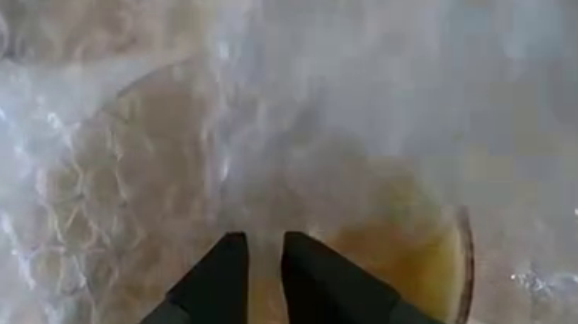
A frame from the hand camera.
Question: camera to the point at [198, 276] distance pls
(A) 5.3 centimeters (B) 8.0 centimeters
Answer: B

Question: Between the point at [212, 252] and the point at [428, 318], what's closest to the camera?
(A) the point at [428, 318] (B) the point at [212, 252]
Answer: A

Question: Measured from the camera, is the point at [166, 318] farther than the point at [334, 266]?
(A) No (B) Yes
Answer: A

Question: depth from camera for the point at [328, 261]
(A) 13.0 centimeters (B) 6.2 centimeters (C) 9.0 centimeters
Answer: C

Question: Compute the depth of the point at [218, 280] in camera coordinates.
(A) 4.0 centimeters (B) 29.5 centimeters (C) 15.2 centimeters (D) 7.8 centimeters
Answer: D

